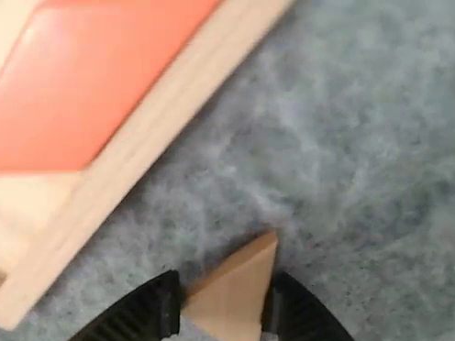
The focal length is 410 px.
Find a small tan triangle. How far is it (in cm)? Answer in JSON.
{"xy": [237, 269], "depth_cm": 10.8}
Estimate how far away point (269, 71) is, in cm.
9.0
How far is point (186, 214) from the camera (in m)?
0.11
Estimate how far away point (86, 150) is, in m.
0.09
